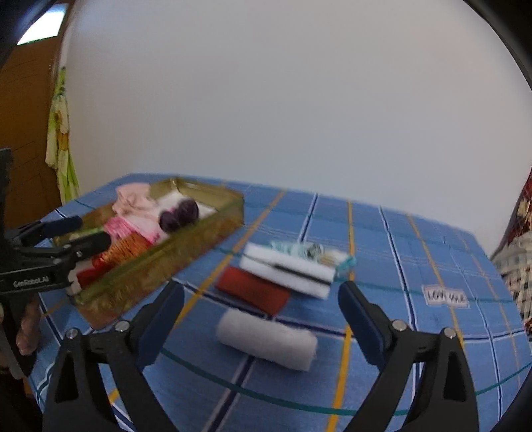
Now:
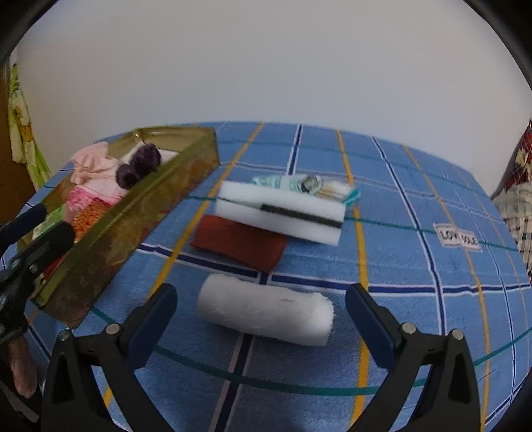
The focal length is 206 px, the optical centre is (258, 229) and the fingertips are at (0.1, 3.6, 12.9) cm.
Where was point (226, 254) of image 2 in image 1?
[243, 298]
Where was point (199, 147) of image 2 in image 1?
[230, 209]
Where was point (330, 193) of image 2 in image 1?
[329, 259]
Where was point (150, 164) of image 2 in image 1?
[190, 217]
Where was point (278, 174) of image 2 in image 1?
[290, 241]
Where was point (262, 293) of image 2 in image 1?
[265, 325]
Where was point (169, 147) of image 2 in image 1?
[202, 201]
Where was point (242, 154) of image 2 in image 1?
[264, 218]
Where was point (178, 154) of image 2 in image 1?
[213, 213]
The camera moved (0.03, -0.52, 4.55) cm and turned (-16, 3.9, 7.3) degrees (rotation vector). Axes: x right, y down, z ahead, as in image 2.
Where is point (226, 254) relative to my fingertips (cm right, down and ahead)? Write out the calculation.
Match in image 1: (243, 298)
Lens distortion: too large to triangulate
Estimated depth ≈ 15.0 cm
Right of the camera = (x − centre x) × depth ÷ focal length = (226 − 258) × 15.0 ÷ 206 = -2.3 cm
Down from the camera = (y − centre y) × depth ÷ focal length = (254 − 229) × 15.0 ÷ 206 = 1.8 cm
Offset = (right, down, depth) − fingertips = (-2.3, 1.8, 15.0) − (0.1, 3.6, 12.9) = (-2.4, -1.8, 2.1) cm
Between the fingers? no
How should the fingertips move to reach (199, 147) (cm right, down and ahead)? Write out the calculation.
Match in image 1: (230, 209)
Lens distortion: small
Without the rotation = (230, 209) rotated by (16, -3.9, -7.3) degrees = (207, 152)
Parallax in x = 207 − 199 = 8 px, too small to triangulate
Estimated depth ≈ 19.5 cm
Right of the camera ≈ -6.1 cm
Down from the camera ≈ -8.4 cm
Offset = (right, down, depth) − fingertips = (-6.1, -8.4, 19.5) − (0.1, 3.6, 12.9) = (-6.2, -12.0, 6.6) cm
Between the fingers? no
